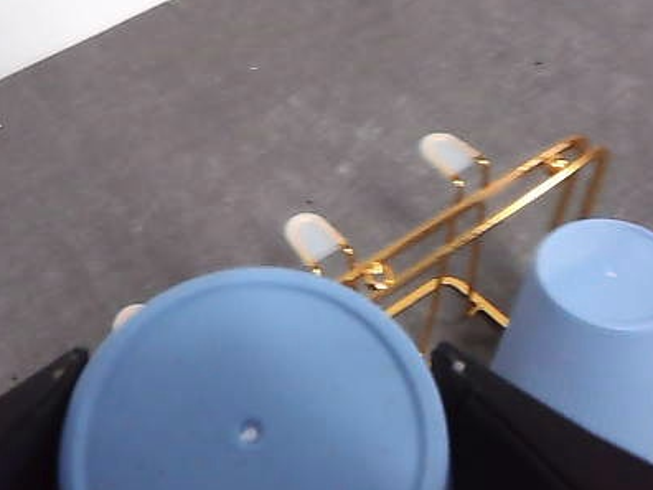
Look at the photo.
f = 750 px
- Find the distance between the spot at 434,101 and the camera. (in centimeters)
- The depth of the spot at 434,101 is 58.3 centimeters.
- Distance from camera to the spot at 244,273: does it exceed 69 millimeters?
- Yes.
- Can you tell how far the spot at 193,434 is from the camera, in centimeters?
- Along the camera's viewing axis, the spot at 193,434 is 10.1 centimeters out.
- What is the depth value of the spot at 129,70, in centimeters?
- The distance from the camera to the spot at 129,70 is 62.5 centimeters.
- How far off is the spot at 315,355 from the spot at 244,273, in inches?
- The straight-line distance between the spot at 244,273 and the spot at 315,355 is 0.7 inches.
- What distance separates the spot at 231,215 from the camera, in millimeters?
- In this image, the depth of the spot at 231,215 is roughly 522 millimeters.
